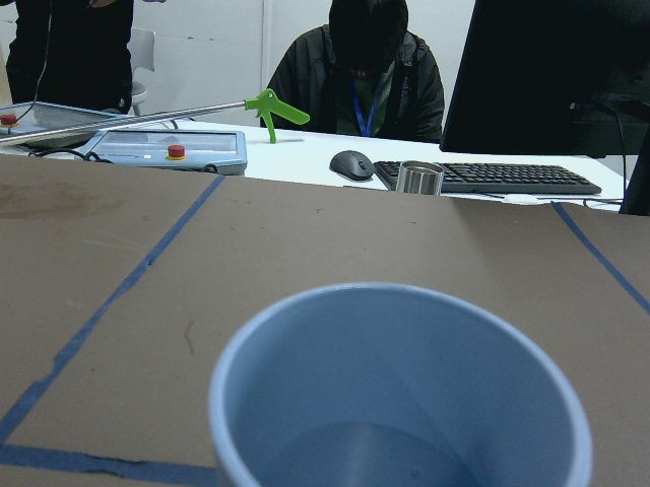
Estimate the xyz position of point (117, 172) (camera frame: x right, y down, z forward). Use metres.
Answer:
(-0.244, -0.081, 0.549)

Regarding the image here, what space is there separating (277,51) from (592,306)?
2.178 metres

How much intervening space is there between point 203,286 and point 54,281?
0.345ft

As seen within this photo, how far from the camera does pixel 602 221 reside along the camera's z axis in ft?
1.757

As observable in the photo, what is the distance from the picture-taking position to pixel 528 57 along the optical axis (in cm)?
57.4

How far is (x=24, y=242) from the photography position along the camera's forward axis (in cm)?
38.4

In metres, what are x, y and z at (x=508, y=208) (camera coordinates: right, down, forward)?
(0.213, -0.039, 0.549)

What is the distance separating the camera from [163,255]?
38.5 centimetres

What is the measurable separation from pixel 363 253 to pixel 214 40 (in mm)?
2156

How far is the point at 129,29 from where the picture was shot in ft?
5.127

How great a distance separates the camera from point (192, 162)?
2.690 ft

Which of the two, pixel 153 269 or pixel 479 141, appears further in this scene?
pixel 479 141

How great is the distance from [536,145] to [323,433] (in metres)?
0.573

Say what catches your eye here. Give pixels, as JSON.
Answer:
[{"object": "little clear water", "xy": [376, 456]}, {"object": "cup", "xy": [401, 395]}]

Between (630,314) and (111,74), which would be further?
(111,74)

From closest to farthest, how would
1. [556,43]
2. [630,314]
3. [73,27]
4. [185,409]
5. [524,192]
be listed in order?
1. [185,409]
2. [630,314]
3. [556,43]
4. [524,192]
5. [73,27]

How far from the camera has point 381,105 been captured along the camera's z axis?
1373 mm

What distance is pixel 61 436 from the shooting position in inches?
8.73
